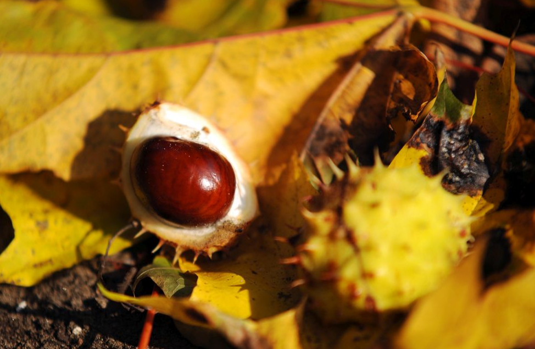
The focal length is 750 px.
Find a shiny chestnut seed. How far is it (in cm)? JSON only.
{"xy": [185, 181], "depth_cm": 22.3}
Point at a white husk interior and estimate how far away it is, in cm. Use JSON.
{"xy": [195, 133], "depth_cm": 24.3}
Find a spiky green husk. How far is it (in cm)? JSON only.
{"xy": [379, 242], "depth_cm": 18.4}
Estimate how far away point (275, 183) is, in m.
0.244
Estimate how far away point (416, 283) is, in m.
0.186
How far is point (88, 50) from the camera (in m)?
0.260
